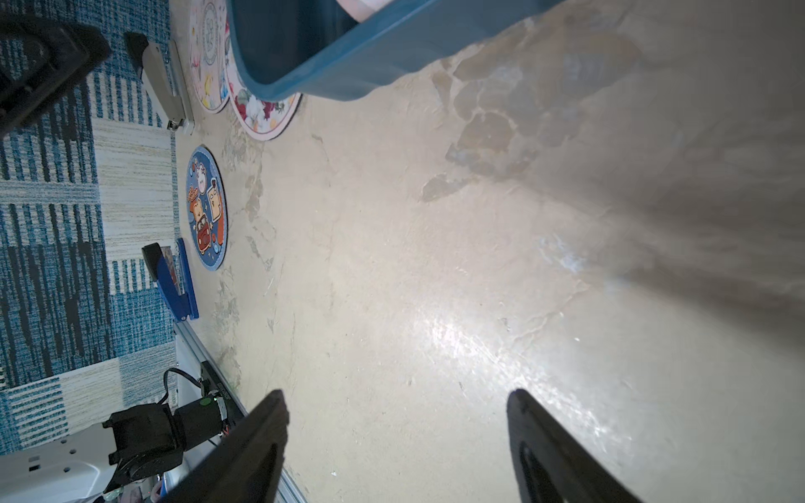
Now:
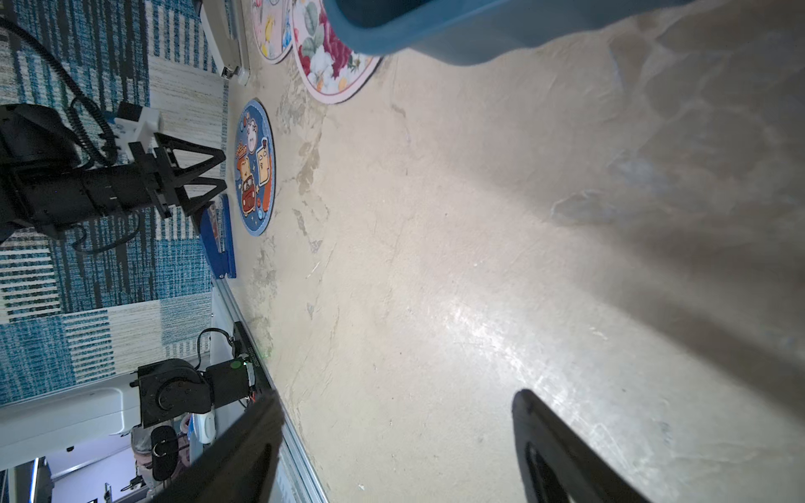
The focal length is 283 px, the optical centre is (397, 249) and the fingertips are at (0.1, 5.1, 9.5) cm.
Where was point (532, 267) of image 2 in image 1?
[418, 235]
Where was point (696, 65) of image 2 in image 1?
[473, 87]
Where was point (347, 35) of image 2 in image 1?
[256, 89]
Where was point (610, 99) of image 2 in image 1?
[438, 113]
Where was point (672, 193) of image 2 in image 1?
[477, 166]
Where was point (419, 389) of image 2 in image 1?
[364, 360]
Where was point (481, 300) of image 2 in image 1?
[393, 270]
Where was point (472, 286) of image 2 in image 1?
[385, 260]
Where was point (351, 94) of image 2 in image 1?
[281, 130]
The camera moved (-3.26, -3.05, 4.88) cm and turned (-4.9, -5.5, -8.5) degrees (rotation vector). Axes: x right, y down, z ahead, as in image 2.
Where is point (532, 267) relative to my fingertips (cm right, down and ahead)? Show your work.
Match in image 1: (418, 235)
Lens distortion: small
Corrected for the turn = (418, 235) rotated by (4.9, 5.5, 8.5) degrees = (449, 216)
Disparity in x = 449 − 532 = -83 px
Pixels from centre = 449 − 397 = 52 px
Depth = (focal length × move right − pixels from centre × move ahead) / disparity = (283 × (-3.26) − 52 × 4.88) / (-83) = (-922.58 − 253.76) / (-83) = -1176.34 / (-83) = 14.2 cm
Right of the camera = (x − centre x) × depth / focal length = (532 − 397) × 14.2 / 283 = 6.8 cm
Down from the camera = (y − centre y) × depth / focal length = (267 − 249) × 14.2 / 283 = 0.9 cm
From the fingertips = (right, down, depth) − fingertips = (6.8, 0.9, 14.2) − (0.1, 5.1, 9.5) = (6.7, -4.2, 4.7) cm
Would closing now pinch that exact spot? no
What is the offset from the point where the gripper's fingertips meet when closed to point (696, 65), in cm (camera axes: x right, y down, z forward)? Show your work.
Match in image 1: (473, 87)
Lens distortion: small
Corrected for the turn = (473, 87) rotated by (4.9, 5.5, 8.5) degrees = (536, 63)
Disparity in x = 536 − 696 = -160 px
Pixels from centre = 536 − 397 = 139 px
Depth = (focal length × move right − pixels from centre × move ahead) / disparity = (283 × (-3.26) − 139 × 4.88) / (-160) = (-922.58 − 678.32) / (-160) = -1600.9 / (-160) = 10.0 cm
Right of the camera ≈ 10.6 cm
Down from the camera ≈ -6.1 cm
From the fingertips = (right, down, depth) − fingertips = (10.6, -6.1, 10.0) − (0.1, 5.1, 9.5) = (10.5, -11.2, 0.5) cm
Would closing now pinch that exact spot? no
